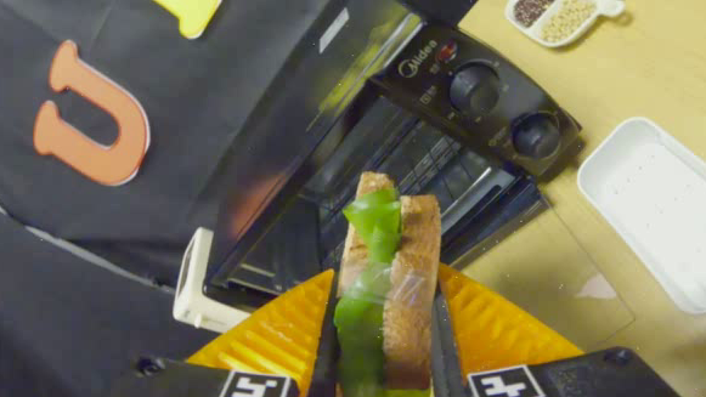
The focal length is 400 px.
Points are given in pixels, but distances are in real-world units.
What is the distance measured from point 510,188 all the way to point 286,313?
0.25 meters

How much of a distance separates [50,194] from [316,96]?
0.94m

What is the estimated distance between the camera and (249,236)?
0.31 meters

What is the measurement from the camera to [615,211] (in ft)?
0.81

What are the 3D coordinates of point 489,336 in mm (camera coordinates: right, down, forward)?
(36, 45, 97)

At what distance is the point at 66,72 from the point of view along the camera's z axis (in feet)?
2.00

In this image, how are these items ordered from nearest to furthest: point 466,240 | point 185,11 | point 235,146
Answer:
point 466,240 → point 185,11 → point 235,146

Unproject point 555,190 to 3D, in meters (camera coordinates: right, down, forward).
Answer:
(0.176, -0.001, 0.311)

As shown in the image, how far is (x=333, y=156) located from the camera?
0.863ft

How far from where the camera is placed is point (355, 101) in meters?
0.24

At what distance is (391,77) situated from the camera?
0.750ft

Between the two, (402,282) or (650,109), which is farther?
(650,109)

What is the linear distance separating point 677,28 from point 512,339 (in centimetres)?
34.0

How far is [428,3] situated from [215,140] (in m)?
0.51

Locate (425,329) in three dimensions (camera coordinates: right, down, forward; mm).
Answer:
(22, 48, 115)

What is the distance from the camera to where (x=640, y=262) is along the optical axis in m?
0.22

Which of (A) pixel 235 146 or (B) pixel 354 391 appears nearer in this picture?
(B) pixel 354 391

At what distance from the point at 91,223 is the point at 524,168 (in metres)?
1.02

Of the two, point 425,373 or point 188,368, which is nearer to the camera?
point 188,368

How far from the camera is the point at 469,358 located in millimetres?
88

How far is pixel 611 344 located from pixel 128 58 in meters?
0.85

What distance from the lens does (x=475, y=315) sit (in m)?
0.11

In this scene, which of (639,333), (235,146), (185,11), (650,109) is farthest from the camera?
(235,146)
